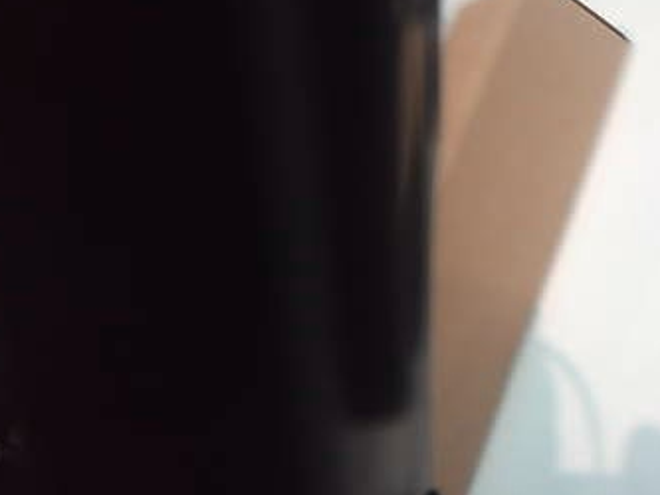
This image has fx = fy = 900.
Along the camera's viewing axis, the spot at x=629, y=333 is 0.33 metres out.
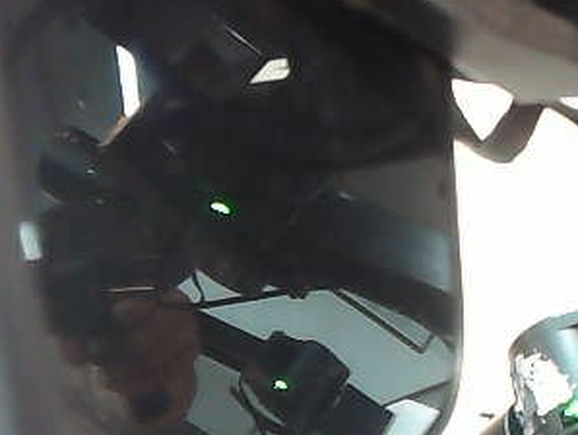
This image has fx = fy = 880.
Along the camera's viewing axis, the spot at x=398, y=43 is 0.10 metres out.
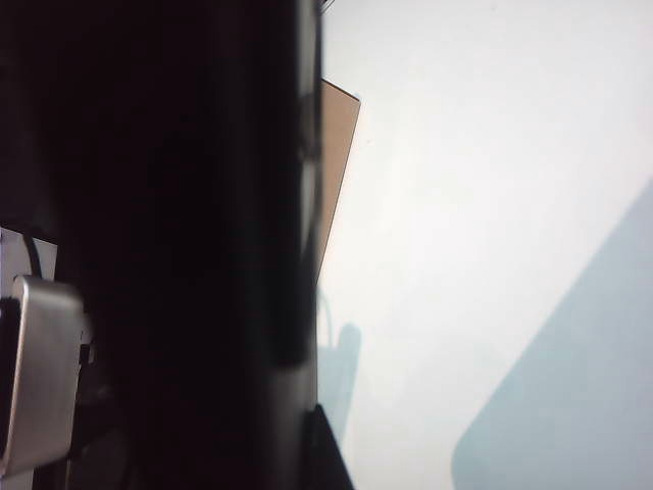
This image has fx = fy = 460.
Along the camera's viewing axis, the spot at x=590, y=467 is 0.16 metres out.
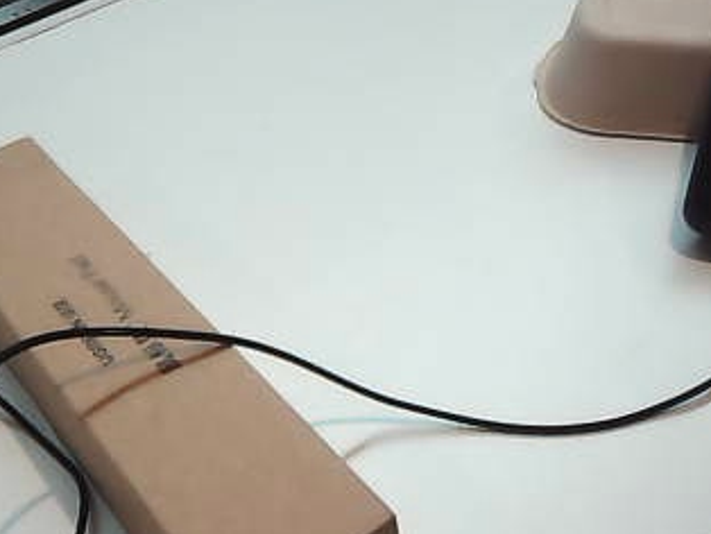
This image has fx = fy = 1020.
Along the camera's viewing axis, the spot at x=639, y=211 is 0.55 metres out.
